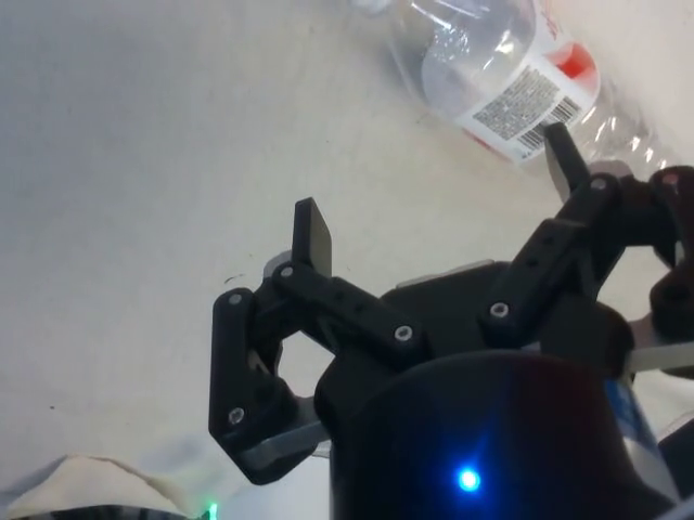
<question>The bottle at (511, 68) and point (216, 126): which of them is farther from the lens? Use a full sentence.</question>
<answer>Checking the bottle at (511, 68) against point (216, 126), the farther from the camera turns out to be point (216, 126).</answer>
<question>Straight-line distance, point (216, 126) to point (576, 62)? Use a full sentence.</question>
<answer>Going straight from point (216, 126) to point (576, 62) covers 7 inches.</answer>
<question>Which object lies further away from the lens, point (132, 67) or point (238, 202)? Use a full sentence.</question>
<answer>For point (132, 67) versus point (238, 202), the deeper object is point (238, 202).</answer>
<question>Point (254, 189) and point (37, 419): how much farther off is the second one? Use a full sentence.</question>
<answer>The additional distance from the camera to point (37, 419), beyond point (254, 189), is 6 inches.</answer>
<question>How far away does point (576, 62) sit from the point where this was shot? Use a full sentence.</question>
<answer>Judging by eye, point (576, 62) is 11 inches from the camera.</answer>
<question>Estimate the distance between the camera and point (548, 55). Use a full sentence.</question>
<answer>In this image, the depth of point (548, 55) is roughly 11 inches.</answer>
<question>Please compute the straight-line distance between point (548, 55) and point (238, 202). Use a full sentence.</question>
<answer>The distance of point (548, 55) from point (238, 202) is about 8 inches.</answer>
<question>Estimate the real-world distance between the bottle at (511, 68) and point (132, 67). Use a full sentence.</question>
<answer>The segment joining the bottle at (511, 68) and point (132, 67) has a length of 7 inches.</answer>
